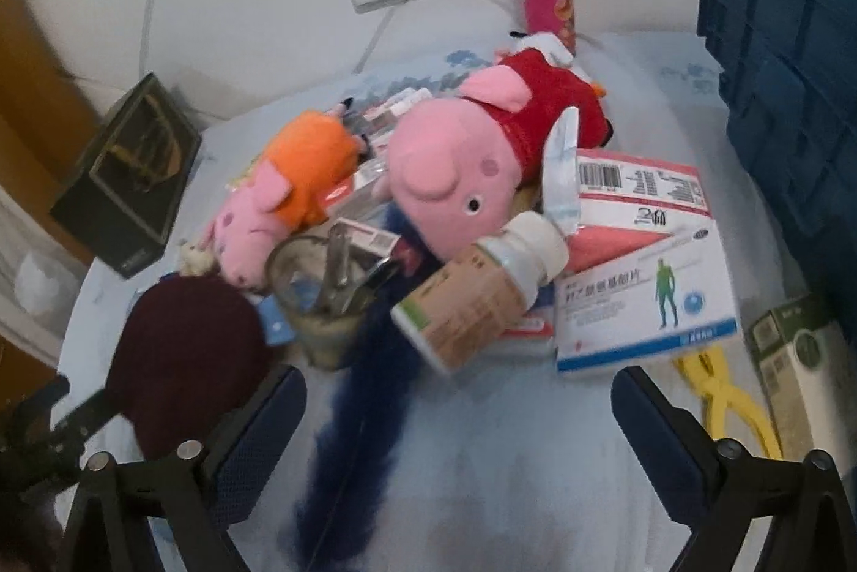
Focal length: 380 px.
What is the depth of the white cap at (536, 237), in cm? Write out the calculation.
True size ≈ 4.2 cm
Edge pixels: (520, 213), (560, 272)
Apparent size = sqrt((560 - 520)^2 + (272 - 213)^2) = 71 px
Distance from the camera = focal length * true size / apparent size = 380 * 4.2 / 71 = 22.5 cm
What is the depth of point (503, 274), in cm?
20.0
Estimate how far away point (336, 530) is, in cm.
20.7
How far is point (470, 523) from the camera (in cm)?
19.9
